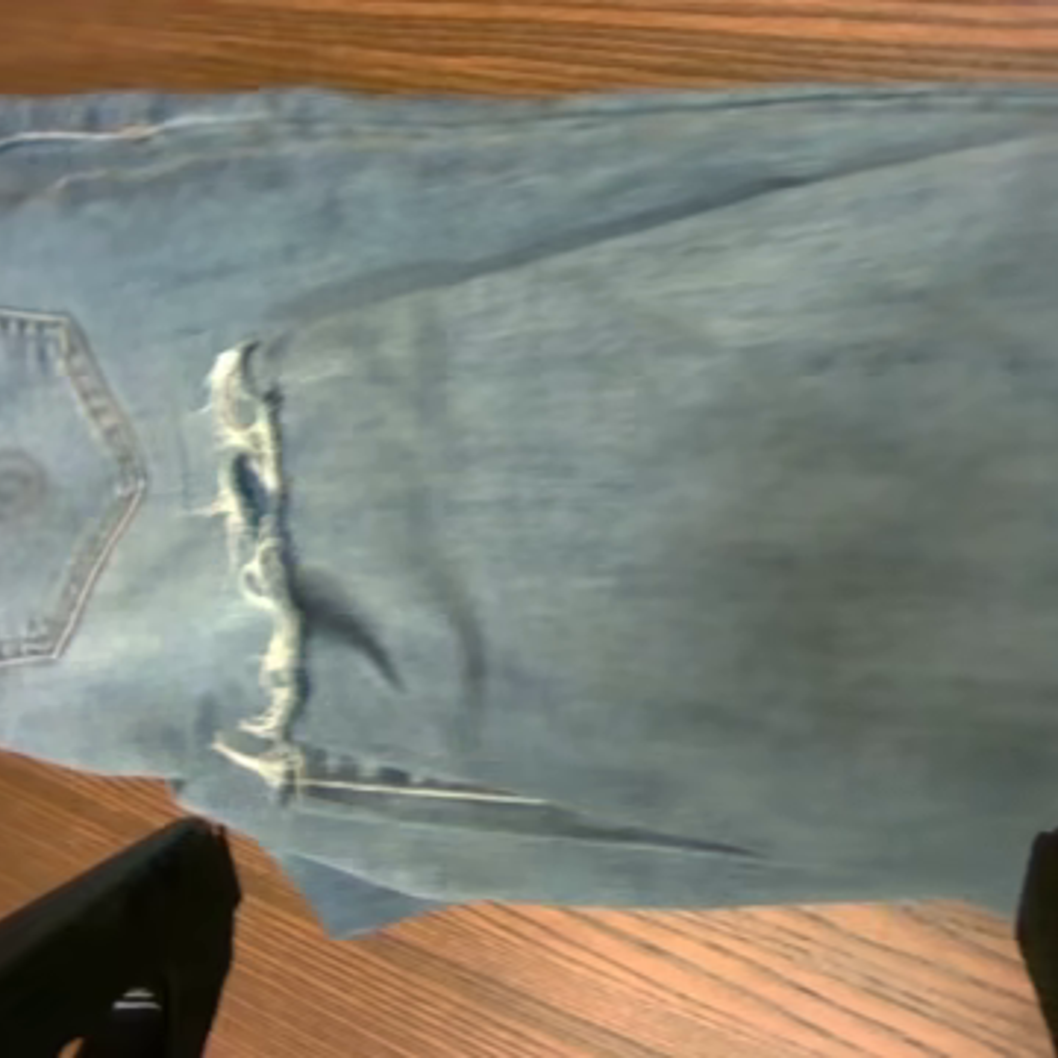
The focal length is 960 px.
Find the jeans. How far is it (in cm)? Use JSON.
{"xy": [683, 501], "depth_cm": 25.0}
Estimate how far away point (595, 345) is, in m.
0.255
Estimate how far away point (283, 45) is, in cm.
28.8
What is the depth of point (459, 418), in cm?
26.5
